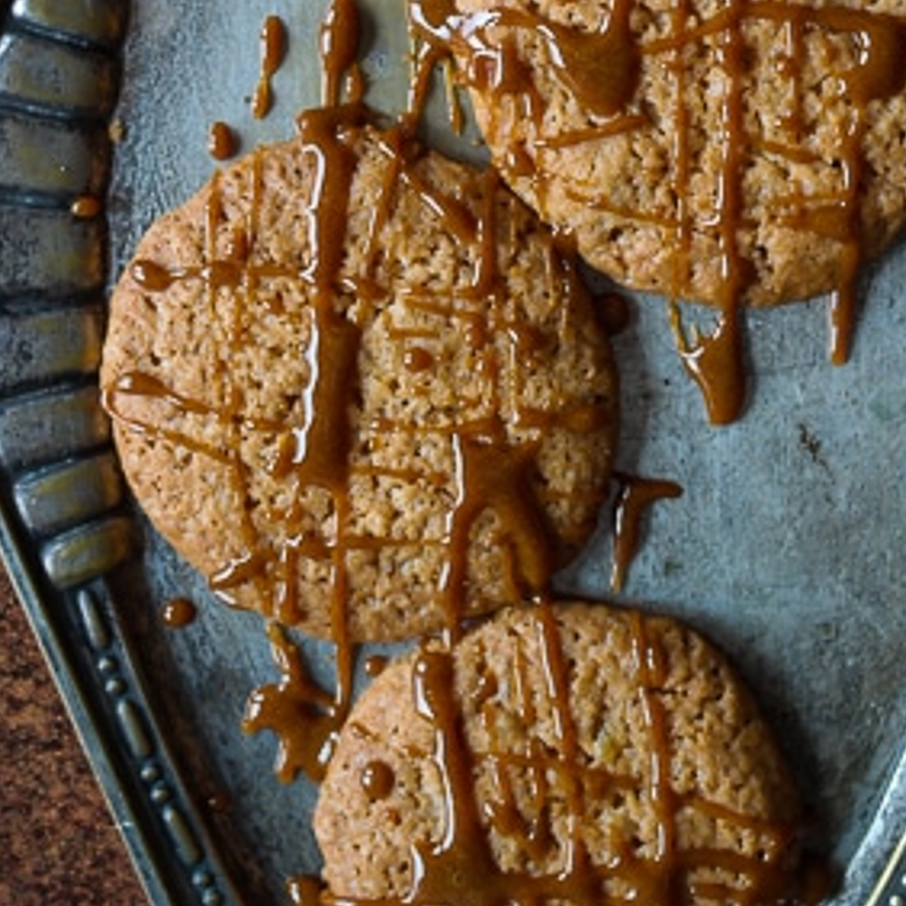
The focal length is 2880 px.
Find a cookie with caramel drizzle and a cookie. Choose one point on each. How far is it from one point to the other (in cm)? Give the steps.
Cookie with caramel drizzle: pixel (358, 383), depth ≈ 38.7 cm
Cookie: pixel (721, 27), depth ≈ 38.1 cm
Difference in the image plane ≈ 6.8 cm
Depth difference = 38.7 − 38.1 = 0.6 cm
Total distance = √(difference in the image plane² + depth difference²) = √(6.8² + 0.6²) = 6.8 cm
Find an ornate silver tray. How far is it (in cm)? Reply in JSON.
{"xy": [766, 531], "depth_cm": 39.2}
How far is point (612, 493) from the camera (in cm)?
39.3
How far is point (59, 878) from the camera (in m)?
0.406
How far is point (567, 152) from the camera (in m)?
0.384
